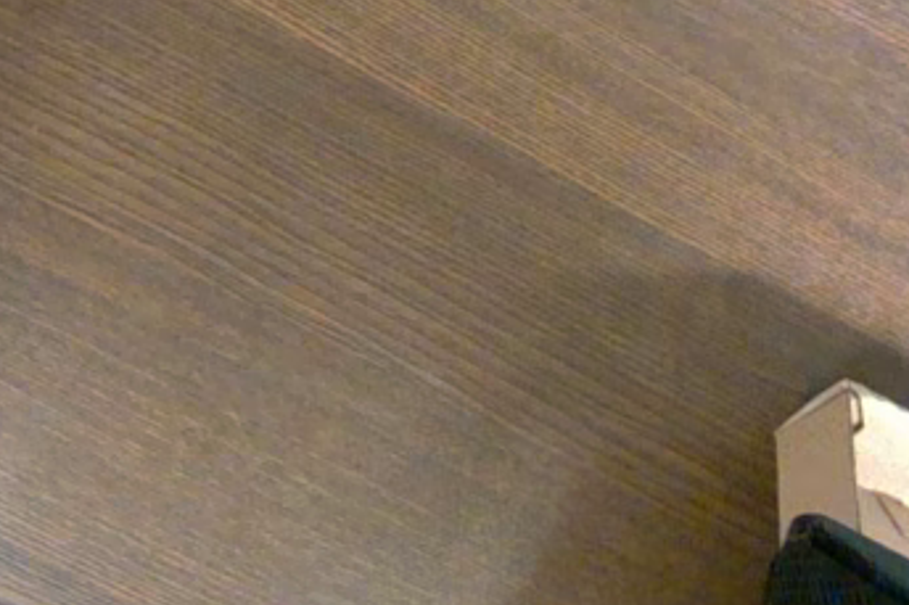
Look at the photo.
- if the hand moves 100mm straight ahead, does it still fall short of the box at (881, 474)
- yep
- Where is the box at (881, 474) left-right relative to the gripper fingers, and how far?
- Something like 201mm to the right.
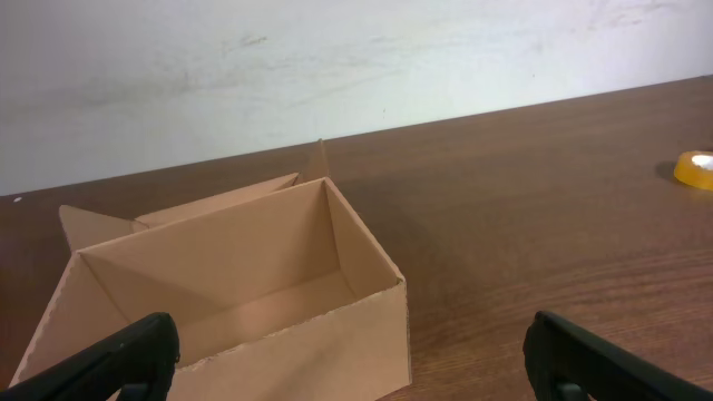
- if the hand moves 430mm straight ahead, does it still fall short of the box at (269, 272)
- nope
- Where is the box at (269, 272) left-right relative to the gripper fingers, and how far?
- Something like 78mm to the left.
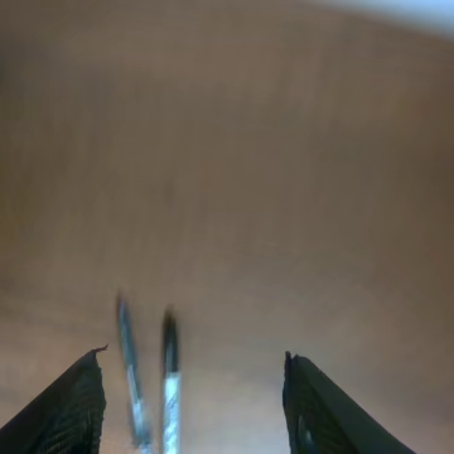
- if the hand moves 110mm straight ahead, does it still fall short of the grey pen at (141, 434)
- yep
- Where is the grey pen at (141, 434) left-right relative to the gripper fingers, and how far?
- Something like 47mm to the left.
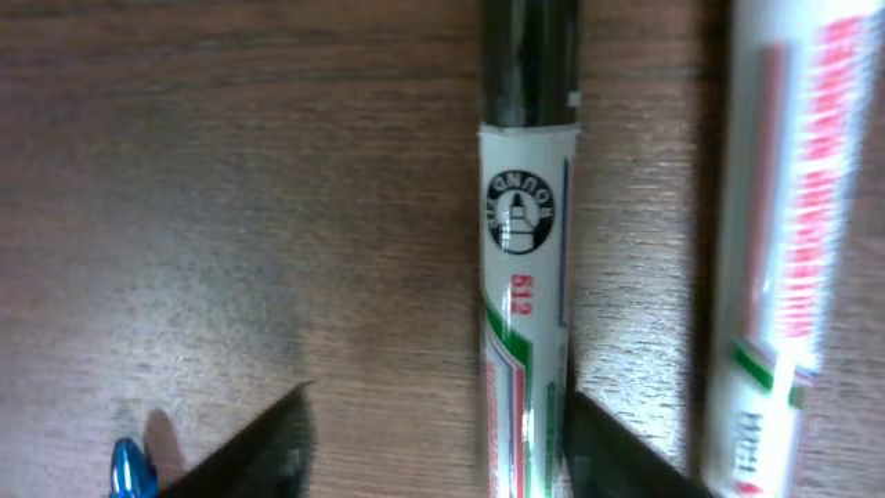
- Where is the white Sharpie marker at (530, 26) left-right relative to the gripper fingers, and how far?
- Something like 14mm to the right.
